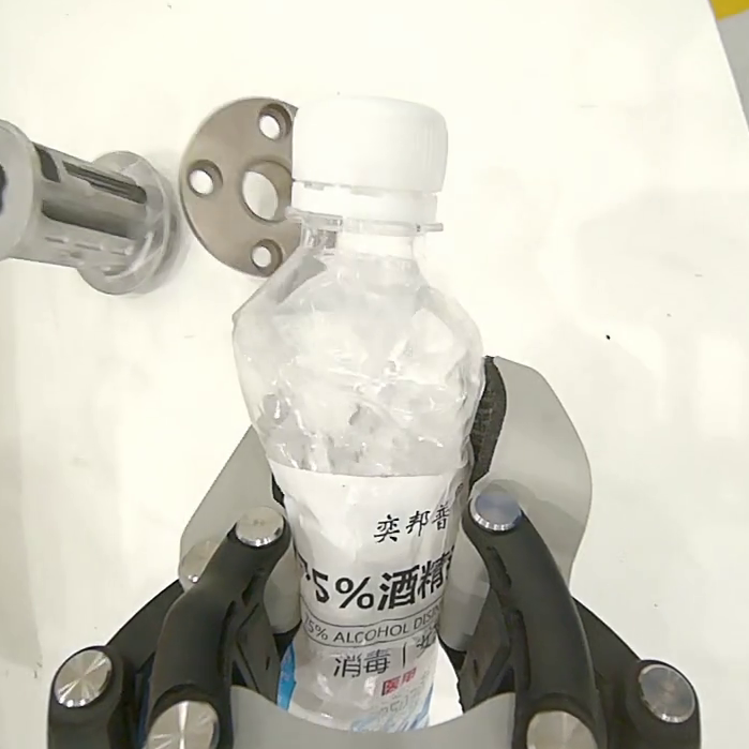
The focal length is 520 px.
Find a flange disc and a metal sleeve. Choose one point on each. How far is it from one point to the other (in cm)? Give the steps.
Flange disc: at (227, 186), depth ≈ 17.2 cm
Metal sleeve: at (57, 207), depth ≈ 16.9 cm
Difference in the image plane ≈ 5.6 cm
Depth difference = 17.2 − 16.9 = 0.3 cm
Distance = √(difference in the image plane² + depth difference²) = √(5.6² + 0.3²) = 5.6 cm
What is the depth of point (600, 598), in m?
0.166
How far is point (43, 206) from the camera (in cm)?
16.5
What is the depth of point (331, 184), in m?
0.088
